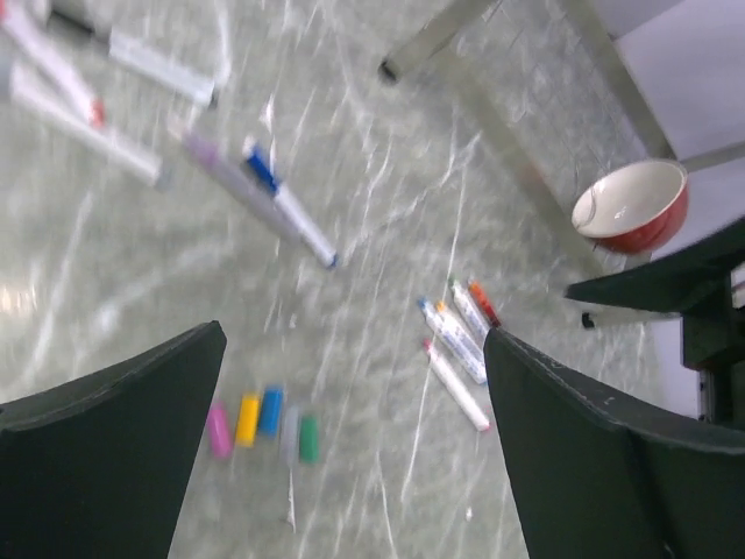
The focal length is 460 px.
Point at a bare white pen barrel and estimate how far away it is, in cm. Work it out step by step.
Pixel: (285, 200)
Opposite edges: (244, 144), (334, 267)
Size in pixels = sqrt((334 - 244)**2 + (267 - 144)**2) = 152 px
Real size ~ 11.5 cm
Distance from the camera = focal length * real size / size in pixels = 460 * 11.5 / 152 = 34.8 cm
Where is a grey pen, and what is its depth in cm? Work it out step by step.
Pixel: (198, 146)
Opposite edges: (170, 121), (299, 239)
Size in pixels = sqrt((299 - 170)**2 + (239 - 121)**2) = 175 px
Real size ~ 12.0 cm
Distance from the camera = focal length * real size / size in pixels = 460 * 12.0 / 175 = 31.5 cm
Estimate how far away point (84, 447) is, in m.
0.08
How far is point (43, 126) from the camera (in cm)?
26.5
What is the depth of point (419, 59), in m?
0.40
